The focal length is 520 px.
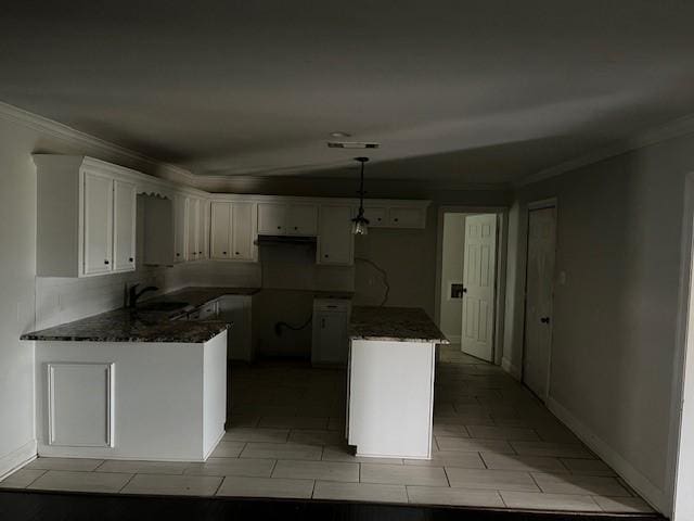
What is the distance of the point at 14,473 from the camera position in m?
3.44

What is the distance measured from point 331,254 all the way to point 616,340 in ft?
11.9

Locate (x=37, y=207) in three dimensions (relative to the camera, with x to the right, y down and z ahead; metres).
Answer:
(-2.19, -0.37, 3.65)

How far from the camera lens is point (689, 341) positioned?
3033 millimetres

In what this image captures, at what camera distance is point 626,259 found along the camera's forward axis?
3.75 meters

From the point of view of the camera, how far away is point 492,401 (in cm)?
538

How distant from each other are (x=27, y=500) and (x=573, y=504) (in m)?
3.38

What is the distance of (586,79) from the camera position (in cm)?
247

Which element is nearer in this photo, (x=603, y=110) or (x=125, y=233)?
(x=603, y=110)

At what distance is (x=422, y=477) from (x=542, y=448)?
118 centimetres

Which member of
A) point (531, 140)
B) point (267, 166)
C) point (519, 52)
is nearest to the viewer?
point (519, 52)

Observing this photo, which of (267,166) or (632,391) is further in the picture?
(267,166)

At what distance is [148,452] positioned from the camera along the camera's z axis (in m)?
3.71

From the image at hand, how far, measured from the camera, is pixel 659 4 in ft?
5.49

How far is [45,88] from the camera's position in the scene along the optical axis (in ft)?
9.46

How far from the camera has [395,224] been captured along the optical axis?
666 cm

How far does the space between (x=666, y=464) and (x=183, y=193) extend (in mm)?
4927

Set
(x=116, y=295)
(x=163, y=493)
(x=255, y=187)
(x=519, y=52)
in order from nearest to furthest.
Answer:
(x=519, y=52), (x=163, y=493), (x=116, y=295), (x=255, y=187)

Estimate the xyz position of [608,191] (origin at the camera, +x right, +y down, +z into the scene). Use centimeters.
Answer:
(207, -54, 408)

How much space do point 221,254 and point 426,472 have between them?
4.04m

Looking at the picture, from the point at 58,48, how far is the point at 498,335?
6.06 meters

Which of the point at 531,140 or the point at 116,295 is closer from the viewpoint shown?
the point at 531,140

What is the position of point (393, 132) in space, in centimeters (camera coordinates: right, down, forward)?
(34, -94, 383)
